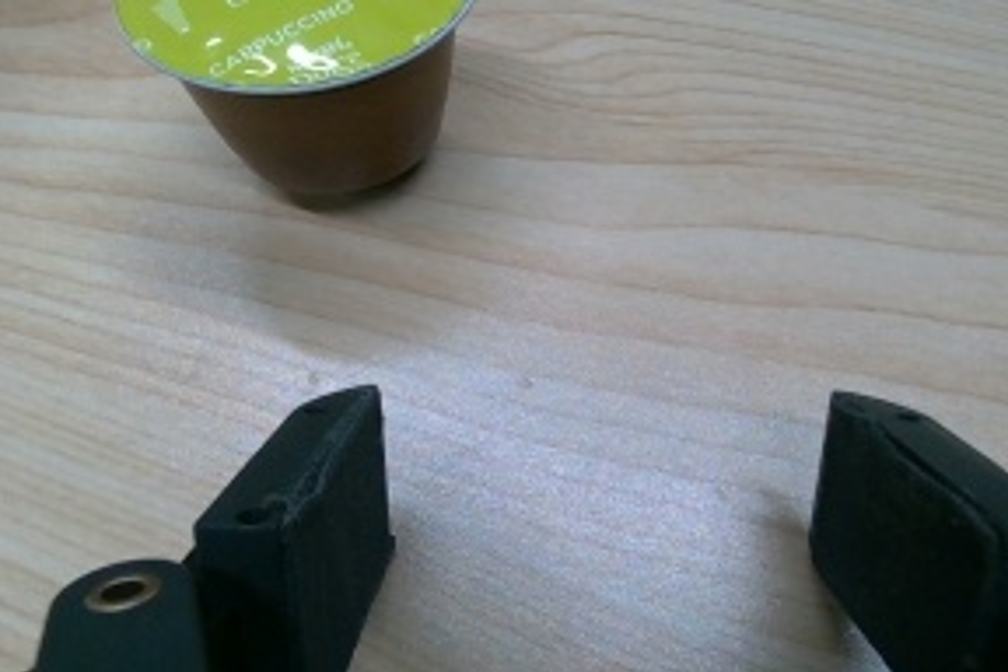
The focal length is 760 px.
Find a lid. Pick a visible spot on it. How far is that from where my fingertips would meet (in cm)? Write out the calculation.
Where the fingertips would meet: pixel (601, 464), depth ≈ 11.2 cm
Lid: pixel (236, 43), depth ≈ 10.5 cm
Forward = object depth - fingertip depth = 10.5 - 11.2 = -0.7 cm
Right of the fingertips ≈ -5.1 cm
Down from the fingertips ≈ -5.9 cm
Straight-line distance = sqrt(forward^2 + right^2 + down^2) = sqrt((-0.7)^2 + (-5.1)^2 + (-5.9)^2) = 7.8 cm
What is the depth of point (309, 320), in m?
0.126
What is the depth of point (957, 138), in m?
0.148
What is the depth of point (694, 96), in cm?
15.3
